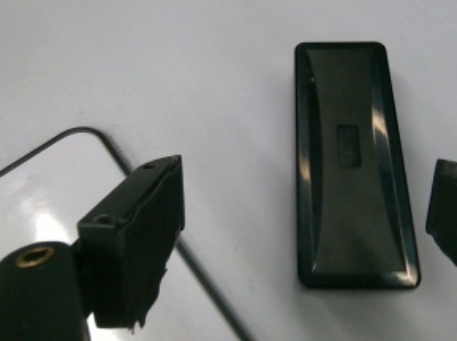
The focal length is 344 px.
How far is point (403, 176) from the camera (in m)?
0.149
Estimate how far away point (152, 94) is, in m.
0.205
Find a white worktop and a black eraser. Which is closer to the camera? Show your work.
White worktop: pixel (133, 40), depth ~ 22.4 cm
Black eraser: pixel (352, 164), depth ~ 15.1 cm
Comparison: 15.1 < 22.4
Closer: black eraser
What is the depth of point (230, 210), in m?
0.172
